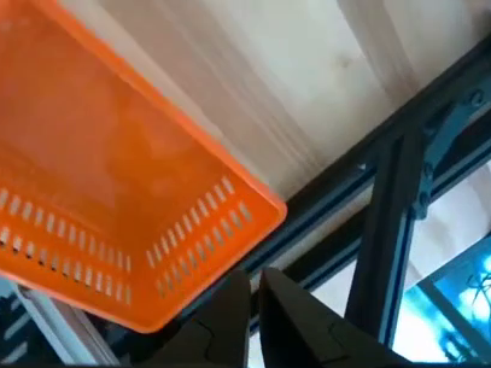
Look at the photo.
Prompt: How far to the side of the end effector does the orange basket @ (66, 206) lie?
A) 10.2 cm left B) 10.2 cm right
Response: A

Prompt: How far ahead, along the approach direction, is the orange basket from the gripper fingers?
A) 4.3 cm B) 7.5 cm C) 22.6 cm D) 13.0 cm
Response: D

